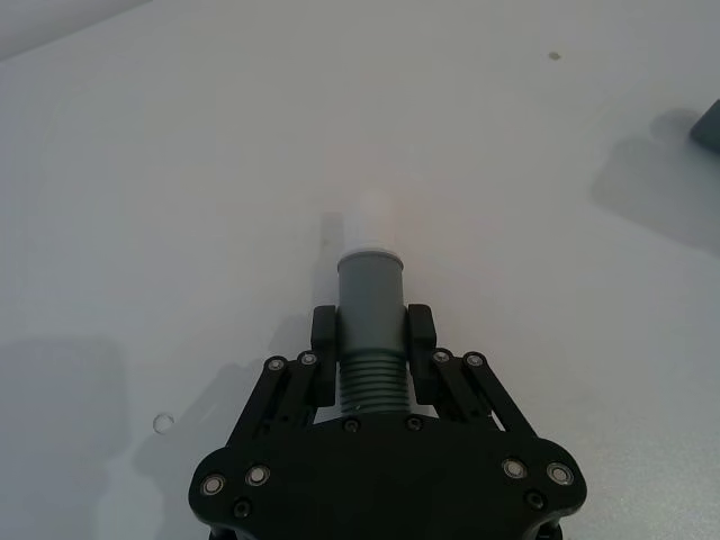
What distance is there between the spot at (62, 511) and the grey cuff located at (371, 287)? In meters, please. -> Estimated: 0.129 meters.
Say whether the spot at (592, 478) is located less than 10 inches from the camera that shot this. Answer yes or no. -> Yes.
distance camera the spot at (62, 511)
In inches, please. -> Roughly 5.8 inches from the viewpoint.
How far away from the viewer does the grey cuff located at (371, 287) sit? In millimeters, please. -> I'd say 158 millimeters.
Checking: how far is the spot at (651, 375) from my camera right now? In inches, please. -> Depth: 6.5 inches.
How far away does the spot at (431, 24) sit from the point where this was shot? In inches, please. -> Looks like 9.1 inches.
